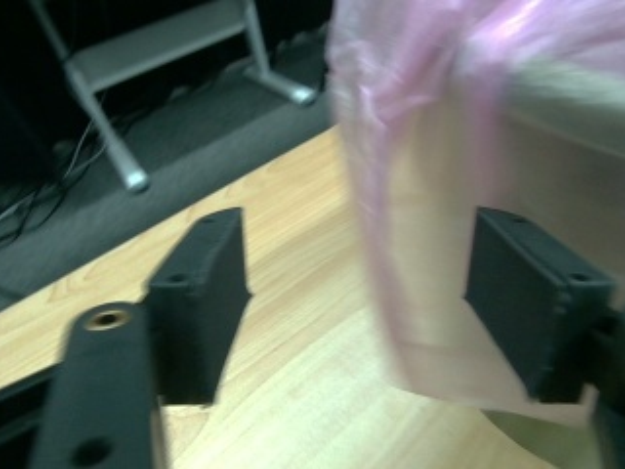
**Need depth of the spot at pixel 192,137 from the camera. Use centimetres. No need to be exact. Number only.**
177

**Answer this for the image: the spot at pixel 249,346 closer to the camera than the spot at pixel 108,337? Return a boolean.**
False

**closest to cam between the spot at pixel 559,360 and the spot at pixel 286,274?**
spot at pixel 559,360

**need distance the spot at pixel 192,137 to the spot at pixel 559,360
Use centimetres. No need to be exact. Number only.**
183

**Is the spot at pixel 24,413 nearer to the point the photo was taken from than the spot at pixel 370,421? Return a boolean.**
True

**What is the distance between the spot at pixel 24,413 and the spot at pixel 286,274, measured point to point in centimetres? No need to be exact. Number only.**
25

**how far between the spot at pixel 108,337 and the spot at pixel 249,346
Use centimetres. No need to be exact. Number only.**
22

